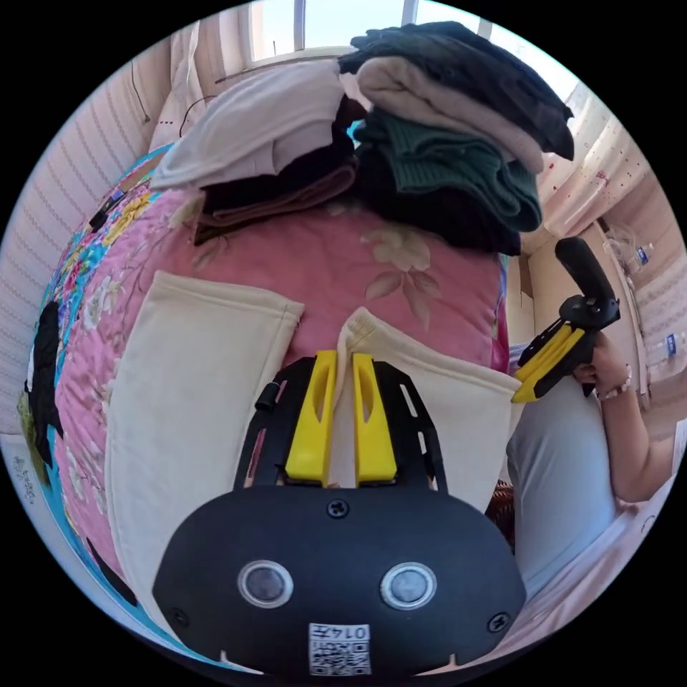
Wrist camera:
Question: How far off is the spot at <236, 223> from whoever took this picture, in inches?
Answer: about 10.2 inches

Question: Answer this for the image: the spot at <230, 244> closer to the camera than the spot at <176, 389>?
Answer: no

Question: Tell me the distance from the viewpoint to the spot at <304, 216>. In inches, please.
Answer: about 10.3 inches

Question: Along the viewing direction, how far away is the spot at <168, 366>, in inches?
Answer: about 7.7 inches

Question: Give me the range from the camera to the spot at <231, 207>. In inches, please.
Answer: about 9.0 inches

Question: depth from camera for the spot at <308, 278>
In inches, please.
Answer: about 9.1 inches

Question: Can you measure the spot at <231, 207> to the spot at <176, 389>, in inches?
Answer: about 10.6 inches

